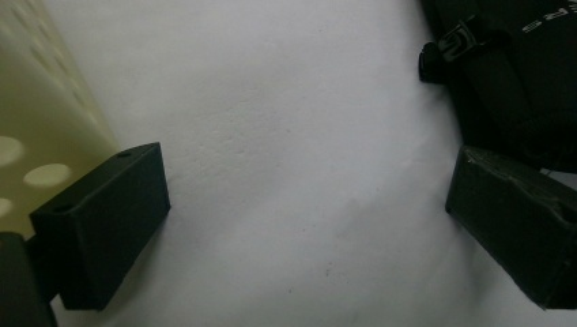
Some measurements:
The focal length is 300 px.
(1) Depth to the spot at x=282, y=17, please.
Solution: Approximately 13.2 cm.
(2) Of the spot at x=75, y=100 and the spot at x=340, y=185, which sits deeper in the scene?
Solution: The spot at x=340, y=185.
(3) what is distance of the spot at x=143, y=38 to the camera
Solution: Approximately 12.4 cm.
(4) Quick one: depth of the spot at x=493, y=228?
Solution: Approximately 7.0 cm.
